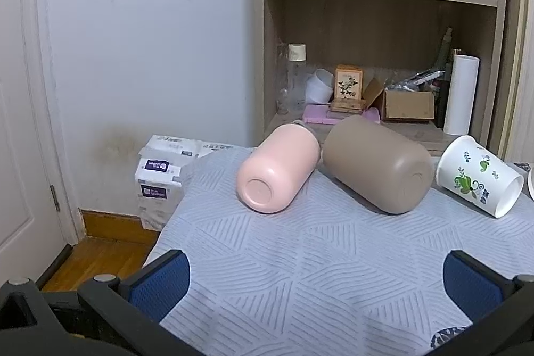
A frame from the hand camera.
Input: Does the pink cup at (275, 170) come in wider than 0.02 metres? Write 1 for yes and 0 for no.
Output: 1
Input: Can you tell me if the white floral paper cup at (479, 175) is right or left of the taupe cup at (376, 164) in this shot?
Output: right
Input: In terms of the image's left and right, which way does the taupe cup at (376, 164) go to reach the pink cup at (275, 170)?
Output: left
